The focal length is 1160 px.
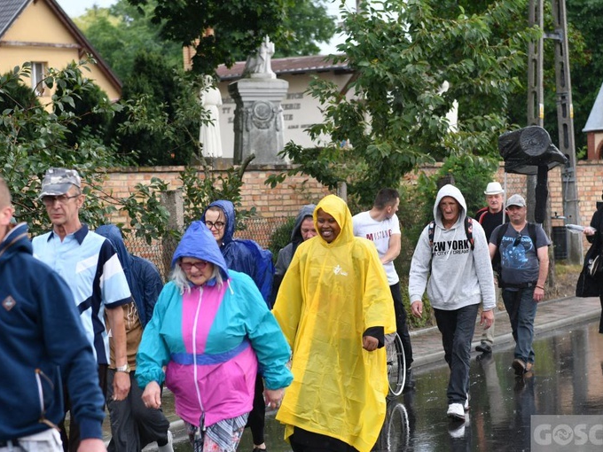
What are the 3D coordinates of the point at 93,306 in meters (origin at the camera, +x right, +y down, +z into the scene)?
(-1.11, 0.43, 6.21)

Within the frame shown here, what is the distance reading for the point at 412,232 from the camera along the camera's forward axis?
54.9ft

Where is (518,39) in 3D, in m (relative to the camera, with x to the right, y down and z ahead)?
(2.75, -2.36, 14.72)

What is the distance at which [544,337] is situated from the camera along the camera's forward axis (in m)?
14.8

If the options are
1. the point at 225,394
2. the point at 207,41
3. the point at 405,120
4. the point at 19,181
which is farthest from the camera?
the point at 207,41

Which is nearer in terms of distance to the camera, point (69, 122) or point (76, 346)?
point (76, 346)

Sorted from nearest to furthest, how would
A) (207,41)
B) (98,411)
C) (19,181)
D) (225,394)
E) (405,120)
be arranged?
(98,411) → (225,394) → (19,181) → (405,120) → (207,41)

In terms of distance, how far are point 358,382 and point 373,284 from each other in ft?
1.99

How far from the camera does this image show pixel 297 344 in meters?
7.23

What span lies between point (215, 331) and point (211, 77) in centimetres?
1197

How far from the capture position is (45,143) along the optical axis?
370 inches

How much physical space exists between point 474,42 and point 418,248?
4.99 meters

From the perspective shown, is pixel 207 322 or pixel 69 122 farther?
pixel 69 122

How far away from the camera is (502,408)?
32.1 feet

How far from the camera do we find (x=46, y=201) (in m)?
6.17

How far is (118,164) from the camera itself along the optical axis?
1101 centimetres

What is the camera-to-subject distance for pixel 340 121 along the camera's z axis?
1424 centimetres

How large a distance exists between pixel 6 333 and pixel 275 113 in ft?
62.7

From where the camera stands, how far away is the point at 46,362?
13.2ft

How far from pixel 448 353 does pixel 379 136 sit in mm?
4758

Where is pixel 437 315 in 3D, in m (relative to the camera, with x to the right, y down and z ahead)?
(1.15, 0.75, 9.81)

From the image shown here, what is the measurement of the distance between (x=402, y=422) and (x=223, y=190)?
4418mm

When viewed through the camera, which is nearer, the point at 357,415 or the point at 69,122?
the point at 357,415
